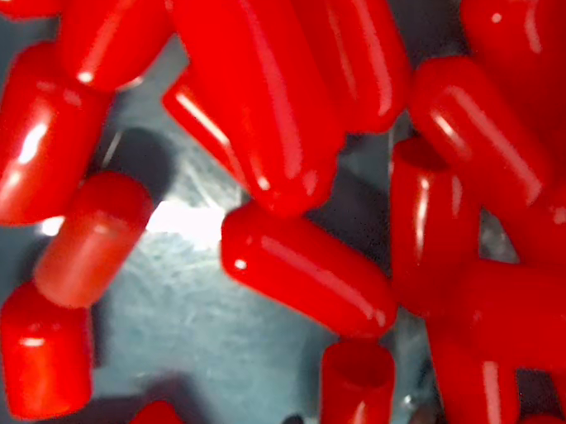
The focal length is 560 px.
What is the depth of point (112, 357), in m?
0.09
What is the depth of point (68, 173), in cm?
7.0
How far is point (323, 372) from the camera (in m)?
0.09
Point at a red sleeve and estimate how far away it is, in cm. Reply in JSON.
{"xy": [354, 391], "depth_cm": 8.5}
